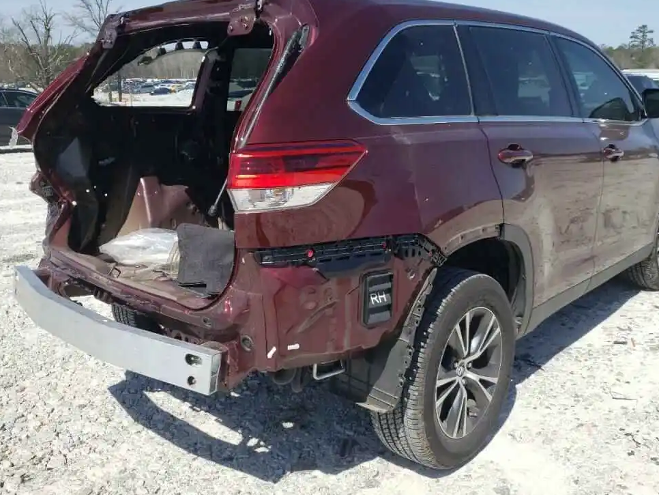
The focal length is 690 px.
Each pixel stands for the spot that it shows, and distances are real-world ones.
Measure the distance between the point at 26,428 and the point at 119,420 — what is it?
0.44m

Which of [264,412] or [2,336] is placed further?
[2,336]

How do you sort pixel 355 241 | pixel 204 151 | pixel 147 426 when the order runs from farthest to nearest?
pixel 204 151 → pixel 147 426 → pixel 355 241

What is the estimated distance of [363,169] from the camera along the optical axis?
245 centimetres

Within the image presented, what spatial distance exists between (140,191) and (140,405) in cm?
121

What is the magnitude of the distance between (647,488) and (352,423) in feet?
4.50

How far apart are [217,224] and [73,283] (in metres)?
0.98

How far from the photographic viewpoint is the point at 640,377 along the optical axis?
3959 millimetres

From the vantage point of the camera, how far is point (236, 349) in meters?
2.47

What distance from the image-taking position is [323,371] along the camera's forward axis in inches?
105

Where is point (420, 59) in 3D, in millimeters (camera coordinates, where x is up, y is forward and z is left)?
(796, 2887, -386)

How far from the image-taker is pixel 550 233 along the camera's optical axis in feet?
11.5

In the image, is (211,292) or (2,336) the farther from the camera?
(2,336)

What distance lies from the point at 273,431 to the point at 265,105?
176 centimetres

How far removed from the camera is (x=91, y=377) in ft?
13.2

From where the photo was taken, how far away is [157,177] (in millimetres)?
4039

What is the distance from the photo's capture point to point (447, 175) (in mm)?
2754

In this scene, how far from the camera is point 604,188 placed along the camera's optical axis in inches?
156

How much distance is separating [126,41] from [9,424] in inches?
79.3

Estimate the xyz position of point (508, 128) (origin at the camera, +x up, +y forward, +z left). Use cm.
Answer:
(56, 320, -84)

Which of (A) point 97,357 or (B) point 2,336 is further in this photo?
(B) point 2,336

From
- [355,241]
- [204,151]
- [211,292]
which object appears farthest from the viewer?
[204,151]

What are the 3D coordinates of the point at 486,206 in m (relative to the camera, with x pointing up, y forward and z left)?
(0.18, 2.94, -0.67)
